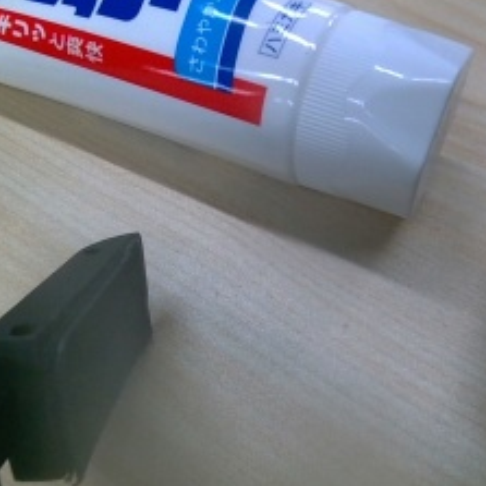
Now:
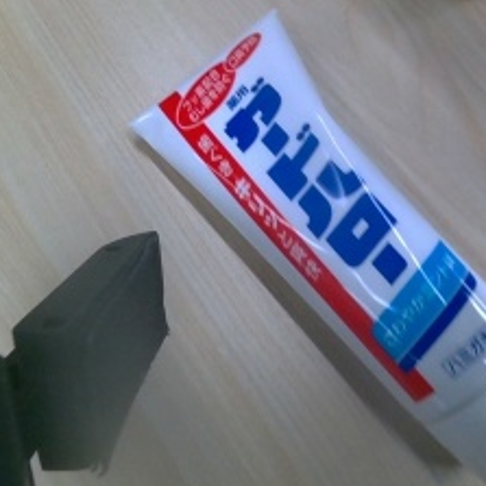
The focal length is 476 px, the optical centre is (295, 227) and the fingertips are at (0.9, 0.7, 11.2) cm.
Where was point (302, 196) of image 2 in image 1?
out of view
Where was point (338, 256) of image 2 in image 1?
[114, 19]
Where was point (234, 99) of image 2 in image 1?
out of view
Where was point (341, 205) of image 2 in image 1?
out of view
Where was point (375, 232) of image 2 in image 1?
out of view
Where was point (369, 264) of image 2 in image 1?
[147, 7]
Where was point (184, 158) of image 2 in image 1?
out of view
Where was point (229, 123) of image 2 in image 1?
out of view
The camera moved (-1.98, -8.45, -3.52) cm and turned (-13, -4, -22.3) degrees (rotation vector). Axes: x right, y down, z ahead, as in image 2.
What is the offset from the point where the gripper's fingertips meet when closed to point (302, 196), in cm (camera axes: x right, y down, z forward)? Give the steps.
Same point in image 1: out of view, so can't triangulate
Estimated depth ≈ 13.2 cm
Right of the camera = (x - centre x) · depth / focal length = (302 - 295) · 13.2 / 476 = 0.2 cm
Down from the camera = (y - centre y) · depth / focal length = (196 - 227) · 13.2 / 476 = -0.9 cm
Offset = (right, down, depth) - fingertips = (0.2, -0.9, 13.2) - (0.9, 0.7, 11.2) = (-0.7, -1.6, 2.0) cm
Between the fingers? no
